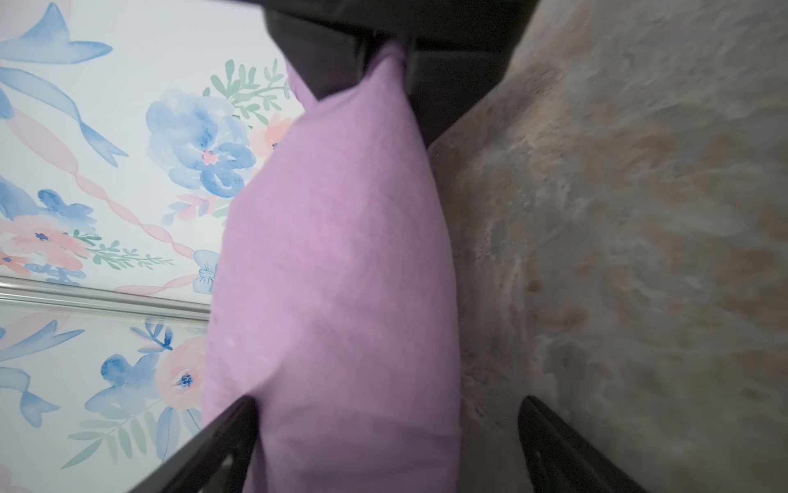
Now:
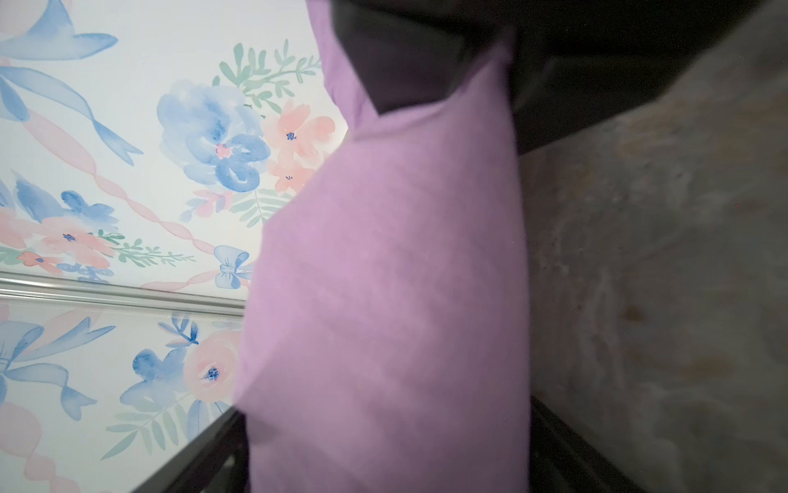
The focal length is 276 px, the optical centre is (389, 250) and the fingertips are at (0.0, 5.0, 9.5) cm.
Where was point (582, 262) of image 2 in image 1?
[504, 251]
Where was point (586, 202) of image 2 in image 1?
[508, 206]
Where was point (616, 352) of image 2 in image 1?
[522, 315]
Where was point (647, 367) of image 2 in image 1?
[540, 323]
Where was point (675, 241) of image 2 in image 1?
[559, 233]
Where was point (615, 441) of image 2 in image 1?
[519, 381]
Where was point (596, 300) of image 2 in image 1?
[511, 278]
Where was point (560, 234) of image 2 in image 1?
[491, 231]
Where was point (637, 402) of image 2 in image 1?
[533, 350]
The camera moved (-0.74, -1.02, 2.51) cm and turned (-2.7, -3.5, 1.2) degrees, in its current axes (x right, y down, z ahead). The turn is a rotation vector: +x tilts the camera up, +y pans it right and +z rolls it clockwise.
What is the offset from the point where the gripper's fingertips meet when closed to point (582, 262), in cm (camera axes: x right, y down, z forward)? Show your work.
Match in image 1: (504, 251)
Lens distortion: small
Without the rotation = (504, 251) rotated by (2.7, 3.5, -1.2) degrees = (524, 235)
Shift in x = 524 - 582 = -58 px
Pixels from centre = 524 - 389 = 135 px
Depth = (focal length · move right - pixels from centre · move ahead) / shift = (276 · (-0.74) - 135 · 2.51) / (-58) = (-204.24 - 338.85) / (-58) = -543.09 / (-58) = 9.4 cm
Right of the camera = (x - centre x) · depth / focal length = (582 - 389) · 9.4 / 276 = 6.6 cm
Down from the camera = (y - centre y) · depth / focal length = (262 - 250) · 9.4 / 276 = 0.4 cm
From the fingertips = (right, down, depth) - fingertips = (6.6, 0.4, 9.4) - (0.0, 5.0, 9.5) = (6.6, -4.6, -0.1) cm
Is that point where the fingertips would close? no
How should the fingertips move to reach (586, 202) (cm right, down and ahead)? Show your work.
Match in image 1: (508, 206)
Lens distortion: small
Without the rotation = (508, 206) rotated by (2.7, 3.5, -1.2) degrees = (529, 188)
Shift in x = 529 - 586 = -57 px
Pixels from centre = 529 - 389 = 140 px
Depth = (focal length · move right - pixels from centre · move ahead) / shift = (276 · (-0.74) - 140 · 2.51) / (-57) = (-204.24 - 351.4) / (-57) = -555.64 / (-57) = 9.7 cm
Right of the camera = (x - centre x) · depth / focal length = (586 - 389) · 9.7 / 276 = 6.9 cm
Down from the camera = (y - centre y) · depth / focal length = (202 - 250) · 9.7 / 276 = -1.7 cm
From the fingertips = (right, down, depth) - fingertips = (6.9, -1.7, 9.7) - (0.0, 5.0, 9.5) = (6.9, -6.7, 0.2) cm
Is that point where the fingertips would close? no
